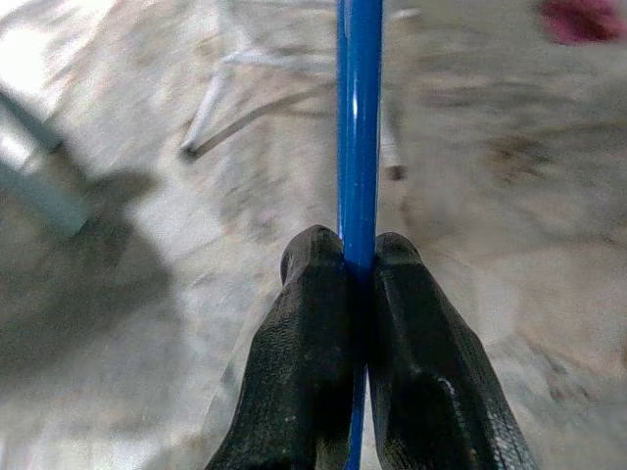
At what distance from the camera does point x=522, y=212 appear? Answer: 34.3 in
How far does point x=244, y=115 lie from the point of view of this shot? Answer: 38.1 in
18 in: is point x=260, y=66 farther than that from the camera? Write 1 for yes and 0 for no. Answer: 1
